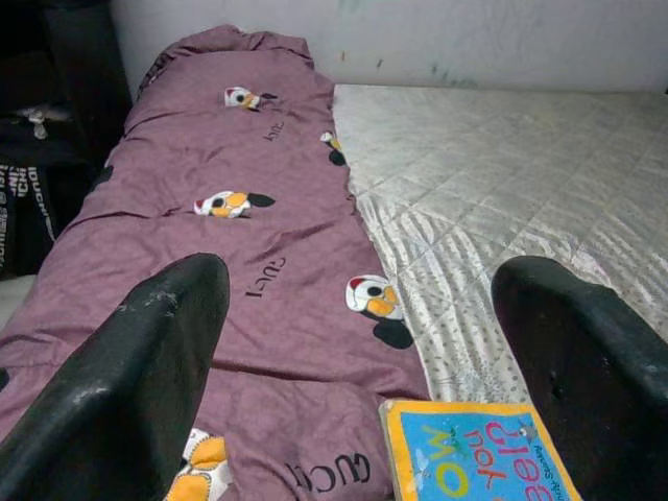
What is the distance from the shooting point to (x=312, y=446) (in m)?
0.372

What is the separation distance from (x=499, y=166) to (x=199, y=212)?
65.4cm

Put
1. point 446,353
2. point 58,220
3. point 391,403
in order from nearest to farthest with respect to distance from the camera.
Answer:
point 391,403 → point 446,353 → point 58,220

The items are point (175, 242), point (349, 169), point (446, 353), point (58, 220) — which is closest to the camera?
point (446, 353)

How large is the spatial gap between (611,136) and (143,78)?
4.442 ft

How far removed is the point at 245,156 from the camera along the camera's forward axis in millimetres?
859

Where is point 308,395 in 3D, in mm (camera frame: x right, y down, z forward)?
(-29, 140, 414)

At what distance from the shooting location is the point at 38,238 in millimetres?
1037

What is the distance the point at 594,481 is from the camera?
67 mm

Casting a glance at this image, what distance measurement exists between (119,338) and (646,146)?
1.379 meters

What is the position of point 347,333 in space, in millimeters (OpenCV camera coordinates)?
(11, 99, 513)

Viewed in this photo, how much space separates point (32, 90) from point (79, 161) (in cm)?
17.1

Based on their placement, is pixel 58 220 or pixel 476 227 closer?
pixel 476 227

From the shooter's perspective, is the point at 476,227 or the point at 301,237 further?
the point at 476,227

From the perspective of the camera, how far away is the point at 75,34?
3.135 feet

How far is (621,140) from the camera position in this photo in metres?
1.134

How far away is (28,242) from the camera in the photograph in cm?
103.8

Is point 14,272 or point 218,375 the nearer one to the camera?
point 218,375

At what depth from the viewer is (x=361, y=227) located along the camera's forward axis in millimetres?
690

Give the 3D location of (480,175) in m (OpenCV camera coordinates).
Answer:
(0.305, -0.162, 0.909)

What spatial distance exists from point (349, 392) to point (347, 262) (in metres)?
0.232

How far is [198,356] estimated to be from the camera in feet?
0.275

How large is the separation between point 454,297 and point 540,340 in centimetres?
54.6
